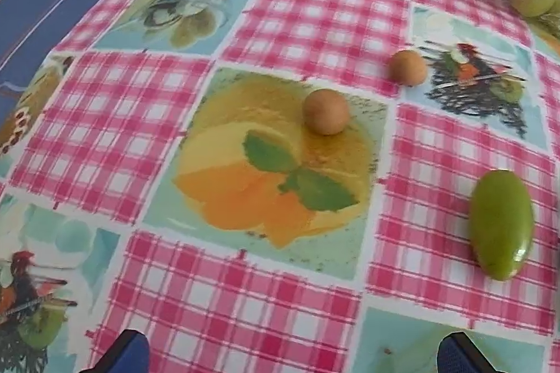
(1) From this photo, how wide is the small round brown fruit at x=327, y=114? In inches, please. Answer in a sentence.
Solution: A grasp on the small round brown fruit at x=327, y=114 requires a jaw opening of about 1.0 in.
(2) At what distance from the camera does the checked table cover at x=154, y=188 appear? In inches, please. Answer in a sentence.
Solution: Measured from the camera, the checked table cover at x=154, y=188 is 7.2 in away.
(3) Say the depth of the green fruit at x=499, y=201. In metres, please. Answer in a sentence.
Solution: Relative to the camera, the green fruit at x=499, y=201 sits at a depth of 0.149 m.
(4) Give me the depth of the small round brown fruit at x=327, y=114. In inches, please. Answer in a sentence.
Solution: The estimated depth of the small round brown fruit at x=327, y=114 from the camera is 7.0 in.
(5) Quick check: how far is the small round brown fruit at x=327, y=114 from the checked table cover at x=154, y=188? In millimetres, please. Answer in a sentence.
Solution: The small round brown fruit at x=327, y=114 and the checked table cover at x=154, y=188 sit about 103 mm from each other.
